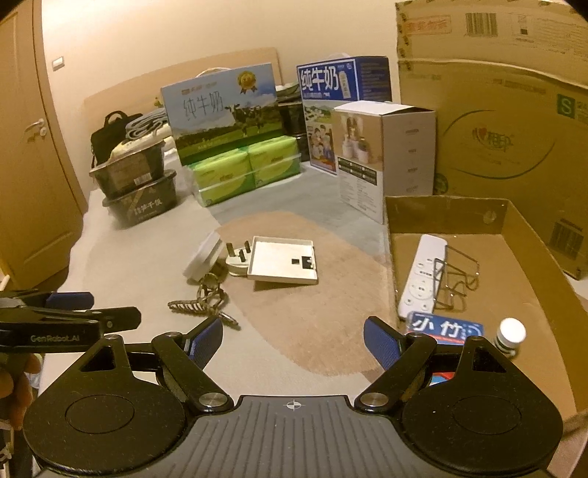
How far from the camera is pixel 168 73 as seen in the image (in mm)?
1263

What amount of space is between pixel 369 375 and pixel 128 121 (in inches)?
64.00

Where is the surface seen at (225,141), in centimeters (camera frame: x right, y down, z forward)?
(-15.9, -26.8, 60.0)

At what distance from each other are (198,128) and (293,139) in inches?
8.92

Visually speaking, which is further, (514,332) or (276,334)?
(276,334)

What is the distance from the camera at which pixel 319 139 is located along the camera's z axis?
2.052 feet

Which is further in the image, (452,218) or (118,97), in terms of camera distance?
(118,97)

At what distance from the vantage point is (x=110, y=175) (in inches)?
20.15

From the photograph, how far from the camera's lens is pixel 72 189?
4.167 ft

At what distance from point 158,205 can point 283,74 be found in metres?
1.555

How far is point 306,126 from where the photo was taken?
2.125 ft

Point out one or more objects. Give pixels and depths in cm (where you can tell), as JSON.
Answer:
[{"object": "bent wire rack", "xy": [458, 278]}, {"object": "cardboard tray", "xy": [445, 217], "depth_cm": 36.6}, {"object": "white remote", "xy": [423, 278], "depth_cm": 29.8}, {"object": "blue package", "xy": [447, 329], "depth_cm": 21.6}]

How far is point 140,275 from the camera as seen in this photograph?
16.39 inches

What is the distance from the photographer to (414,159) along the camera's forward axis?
1.296 ft

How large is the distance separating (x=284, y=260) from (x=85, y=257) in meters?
0.496

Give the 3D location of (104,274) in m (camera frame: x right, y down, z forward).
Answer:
(-0.360, 0.038, 0.437)

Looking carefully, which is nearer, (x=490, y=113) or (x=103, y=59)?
(x=490, y=113)

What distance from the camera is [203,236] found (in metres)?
0.490
